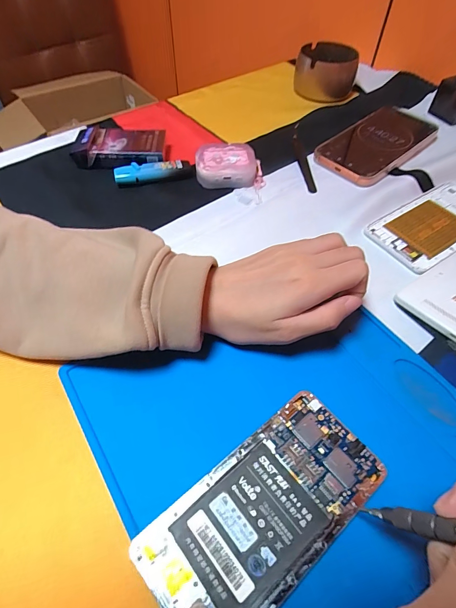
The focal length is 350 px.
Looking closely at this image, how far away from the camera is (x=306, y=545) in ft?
0.63

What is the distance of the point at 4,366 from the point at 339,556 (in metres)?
0.25

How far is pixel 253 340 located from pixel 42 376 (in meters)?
0.16

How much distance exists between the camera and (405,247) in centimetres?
33.3

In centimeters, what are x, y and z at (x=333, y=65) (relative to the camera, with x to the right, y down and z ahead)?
(14.2, -32.2, 47.7)

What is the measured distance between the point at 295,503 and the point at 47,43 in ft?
4.26

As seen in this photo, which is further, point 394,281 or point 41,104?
point 41,104

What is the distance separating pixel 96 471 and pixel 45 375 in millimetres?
83

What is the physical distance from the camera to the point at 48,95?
3.086 ft

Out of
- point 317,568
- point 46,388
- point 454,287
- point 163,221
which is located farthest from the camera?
point 163,221

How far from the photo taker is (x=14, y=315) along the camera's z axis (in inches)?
9.77

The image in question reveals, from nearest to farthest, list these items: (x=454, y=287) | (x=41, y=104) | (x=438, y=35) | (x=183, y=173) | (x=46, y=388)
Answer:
(x=46, y=388) < (x=454, y=287) < (x=183, y=173) < (x=438, y=35) < (x=41, y=104)

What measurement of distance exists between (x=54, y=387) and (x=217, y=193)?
0.818 ft

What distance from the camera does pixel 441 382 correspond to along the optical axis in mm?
257

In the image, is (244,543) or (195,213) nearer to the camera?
(244,543)

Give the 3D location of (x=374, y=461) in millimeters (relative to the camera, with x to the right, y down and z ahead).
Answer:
(90, 97, 217)

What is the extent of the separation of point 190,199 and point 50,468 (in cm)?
27.1

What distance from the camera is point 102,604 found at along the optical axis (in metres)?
0.18

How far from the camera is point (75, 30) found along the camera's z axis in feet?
3.40

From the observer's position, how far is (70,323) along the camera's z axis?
0.798ft

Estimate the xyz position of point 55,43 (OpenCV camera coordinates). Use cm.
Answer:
(-49.4, -74.3, 101.1)

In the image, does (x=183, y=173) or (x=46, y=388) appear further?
(x=183, y=173)

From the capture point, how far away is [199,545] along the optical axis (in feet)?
0.63
